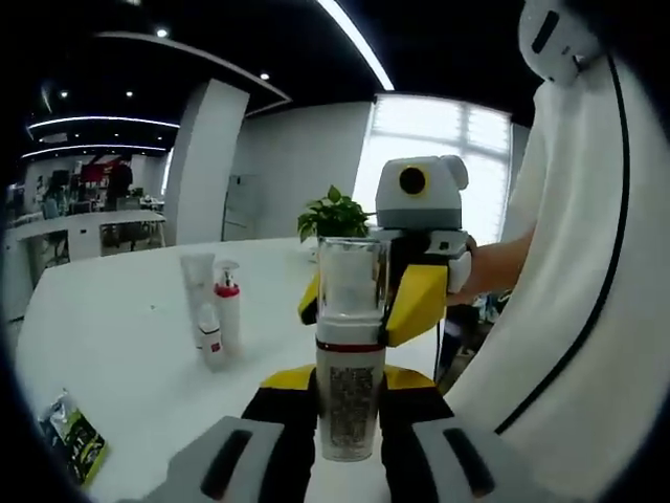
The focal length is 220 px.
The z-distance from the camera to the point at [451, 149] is 2.0 m.
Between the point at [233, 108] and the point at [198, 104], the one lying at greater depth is the point at [233, 108].
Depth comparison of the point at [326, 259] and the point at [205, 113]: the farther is the point at [205, 113].
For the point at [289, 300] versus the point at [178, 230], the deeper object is the point at [178, 230].
